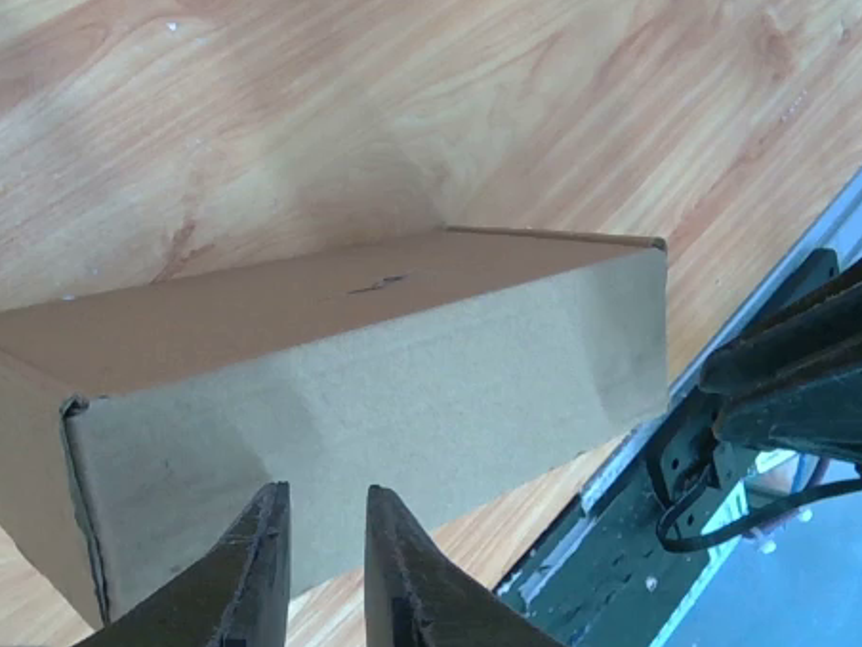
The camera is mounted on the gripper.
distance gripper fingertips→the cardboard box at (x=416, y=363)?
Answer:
4.9 centimeters
